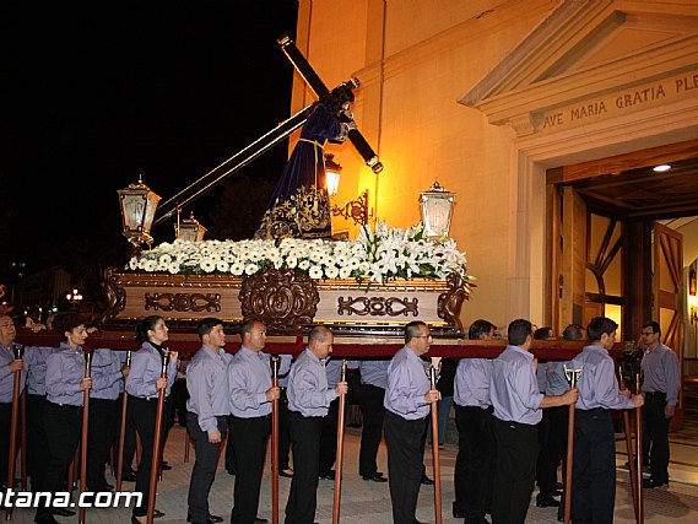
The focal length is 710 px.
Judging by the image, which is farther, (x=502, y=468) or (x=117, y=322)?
(x=117, y=322)

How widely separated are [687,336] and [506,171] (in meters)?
12.8

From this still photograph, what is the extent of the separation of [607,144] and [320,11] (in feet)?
32.0

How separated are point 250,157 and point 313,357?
5.89m

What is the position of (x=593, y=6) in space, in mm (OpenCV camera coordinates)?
(3629, -3794, 10516)

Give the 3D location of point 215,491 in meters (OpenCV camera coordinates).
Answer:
(-1.59, 2.72, 8.42)

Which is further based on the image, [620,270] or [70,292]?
[70,292]

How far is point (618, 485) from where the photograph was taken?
9149 millimetres

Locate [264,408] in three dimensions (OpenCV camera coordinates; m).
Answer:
(-0.79, 1.36, 6.59)

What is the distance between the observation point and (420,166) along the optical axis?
14.0 metres

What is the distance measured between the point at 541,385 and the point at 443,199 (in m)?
2.83

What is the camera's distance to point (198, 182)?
1141 centimetres

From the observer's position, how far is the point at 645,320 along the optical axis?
13959 mm

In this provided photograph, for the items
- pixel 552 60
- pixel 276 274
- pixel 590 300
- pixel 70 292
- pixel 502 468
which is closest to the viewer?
pixel 502 468

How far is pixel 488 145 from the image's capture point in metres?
12.5

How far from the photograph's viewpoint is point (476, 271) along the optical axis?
41.2 ft

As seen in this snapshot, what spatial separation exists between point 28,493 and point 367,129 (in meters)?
10.7

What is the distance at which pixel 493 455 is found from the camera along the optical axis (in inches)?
287

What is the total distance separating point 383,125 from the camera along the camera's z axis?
15.1 m

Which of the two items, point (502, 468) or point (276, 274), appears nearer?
point (502, 468)

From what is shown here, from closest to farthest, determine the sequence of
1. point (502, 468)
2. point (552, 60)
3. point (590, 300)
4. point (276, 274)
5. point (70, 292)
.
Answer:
1. point (502, 468)
2. point (276, 274)
3. point (552, 60)
4. point (590, 300)
5. point (70, 292)

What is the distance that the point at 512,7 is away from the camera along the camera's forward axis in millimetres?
12371

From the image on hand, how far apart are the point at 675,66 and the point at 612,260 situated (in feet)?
17.5
